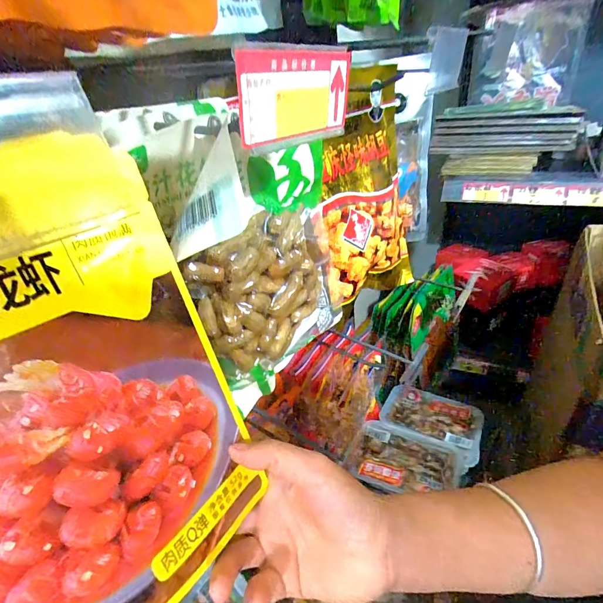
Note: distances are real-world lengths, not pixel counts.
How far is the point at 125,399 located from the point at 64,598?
0.309 ft

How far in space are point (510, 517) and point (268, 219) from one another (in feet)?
0.897

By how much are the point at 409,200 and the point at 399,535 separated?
1.636 ft

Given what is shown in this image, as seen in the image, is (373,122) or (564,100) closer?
(373,122)

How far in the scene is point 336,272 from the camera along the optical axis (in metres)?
0.399

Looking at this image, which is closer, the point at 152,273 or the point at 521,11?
the point at 152,273

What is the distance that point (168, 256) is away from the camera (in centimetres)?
20.8

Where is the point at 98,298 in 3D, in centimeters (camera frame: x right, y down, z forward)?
(-10.5, -0.2, 18.3)

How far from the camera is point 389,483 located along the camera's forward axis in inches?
21.45

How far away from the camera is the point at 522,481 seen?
0.284 metres

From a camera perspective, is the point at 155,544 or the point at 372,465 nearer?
the point at 155,544

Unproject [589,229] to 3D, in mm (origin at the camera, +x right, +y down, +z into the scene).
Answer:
(530, -132, 652)

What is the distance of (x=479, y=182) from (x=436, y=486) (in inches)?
23.54

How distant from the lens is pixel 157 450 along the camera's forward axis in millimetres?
197

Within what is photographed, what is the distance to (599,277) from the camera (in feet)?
2.005

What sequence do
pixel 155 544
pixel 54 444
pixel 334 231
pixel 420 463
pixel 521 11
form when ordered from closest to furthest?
pixel 54 444 → pixel 155 544 → pixel 334 231 → pixel 420 463 → pixel 521 11

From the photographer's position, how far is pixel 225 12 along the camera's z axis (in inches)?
10.95

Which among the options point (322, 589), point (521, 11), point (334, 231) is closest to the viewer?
point (322, 589)

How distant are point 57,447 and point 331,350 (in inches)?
16.26

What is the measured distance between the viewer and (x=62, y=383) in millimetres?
169

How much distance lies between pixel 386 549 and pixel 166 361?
0.176 m

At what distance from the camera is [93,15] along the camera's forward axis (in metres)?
0.192

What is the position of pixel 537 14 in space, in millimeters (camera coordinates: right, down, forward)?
(461, -562, 694)
